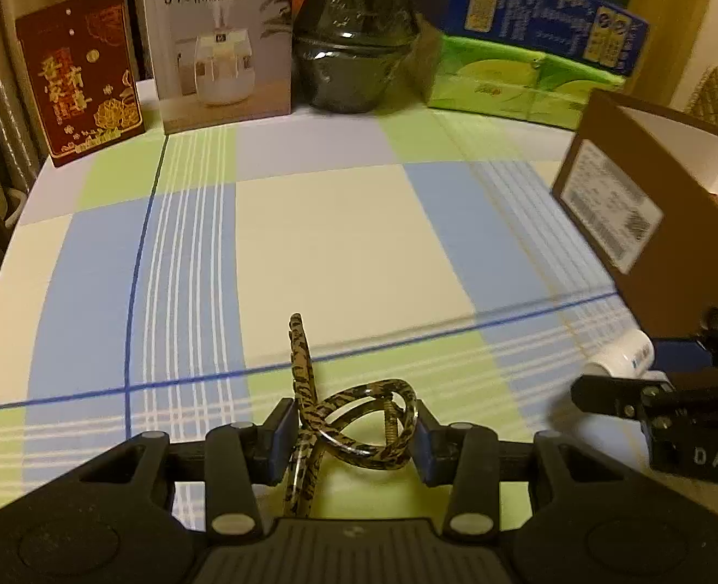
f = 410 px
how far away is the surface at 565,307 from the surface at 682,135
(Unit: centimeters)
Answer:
About 28.0 cm
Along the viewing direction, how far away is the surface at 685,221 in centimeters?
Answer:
About 20.5 cm
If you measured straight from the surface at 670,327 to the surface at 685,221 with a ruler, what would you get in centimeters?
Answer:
About 7.7 cm
